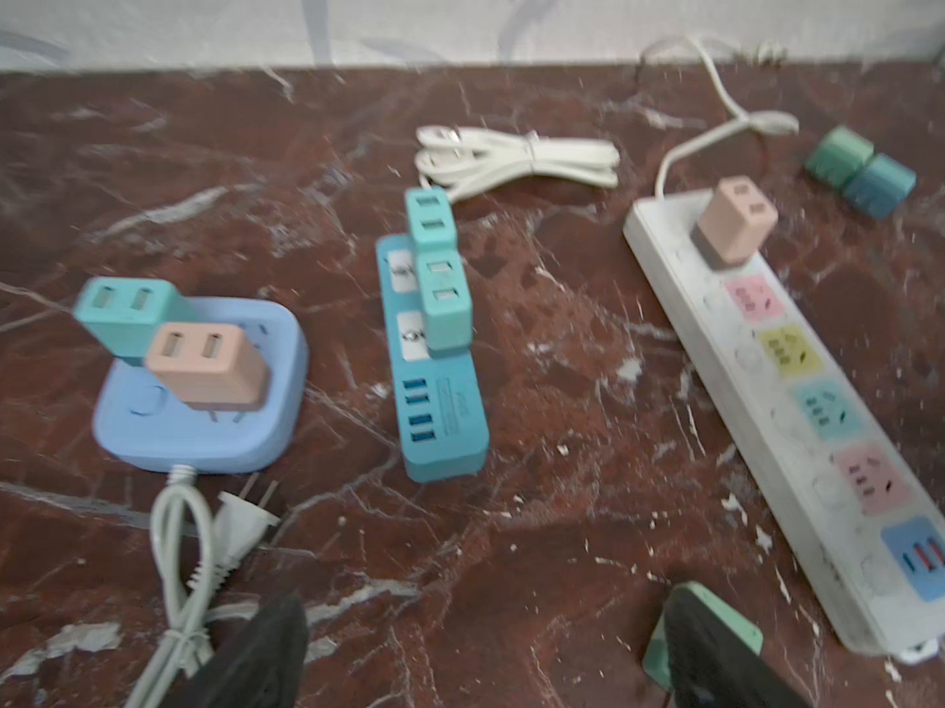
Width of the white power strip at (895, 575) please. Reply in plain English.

It's about 8.5 cm across.

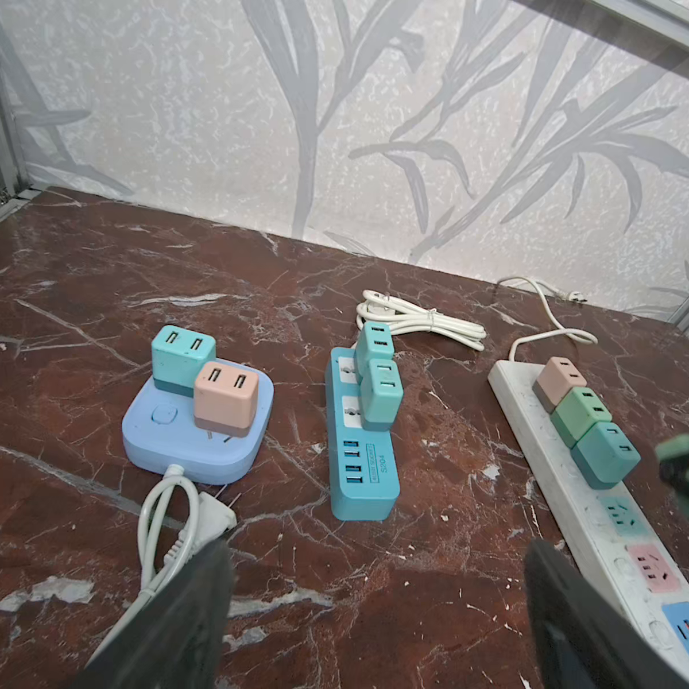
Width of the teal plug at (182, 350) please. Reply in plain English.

It's about 3.8 cm across.

